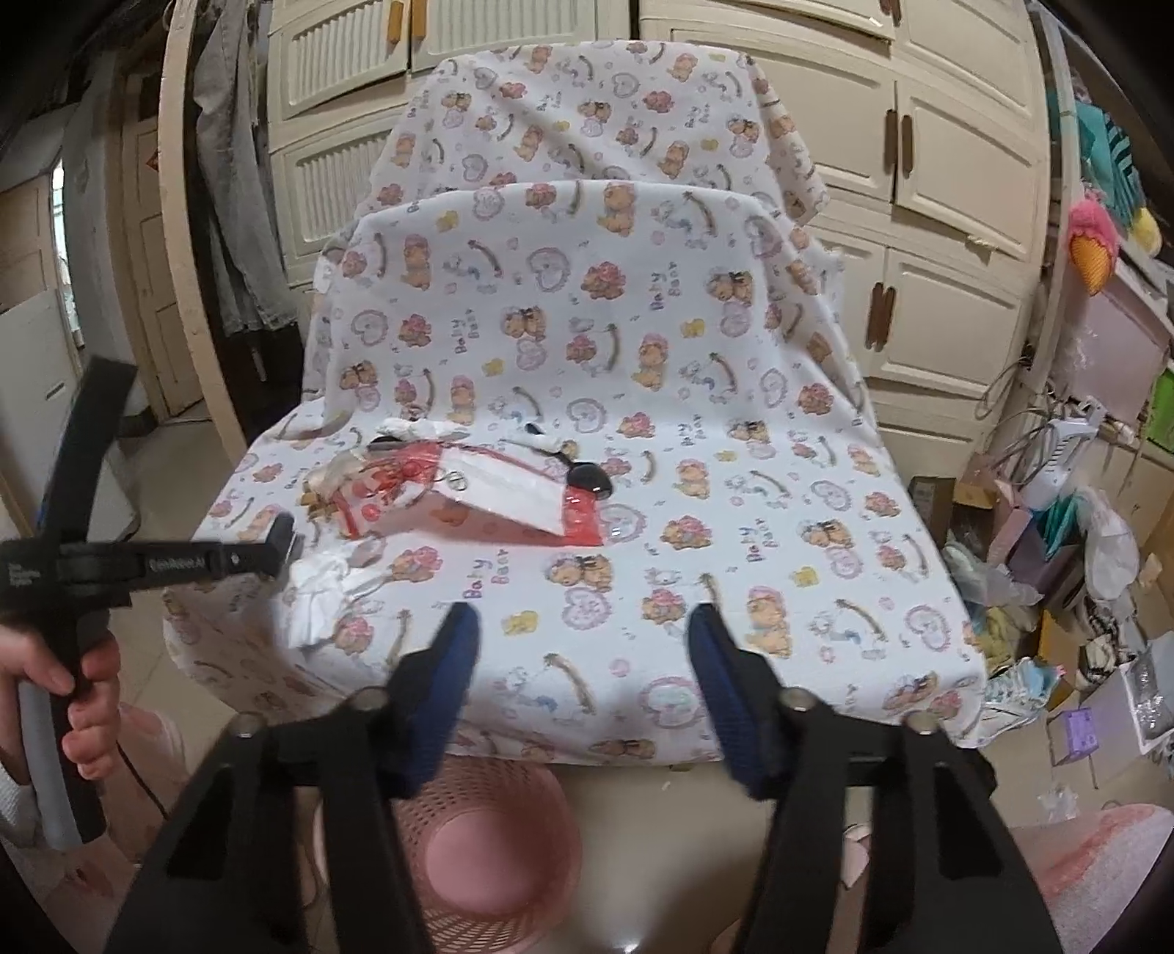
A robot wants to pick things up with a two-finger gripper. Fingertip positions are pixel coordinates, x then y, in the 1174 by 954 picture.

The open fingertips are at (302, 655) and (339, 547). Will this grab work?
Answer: Yes

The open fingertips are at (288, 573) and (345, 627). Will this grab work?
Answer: No

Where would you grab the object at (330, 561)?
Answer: [[312, 549], [334, 651]]

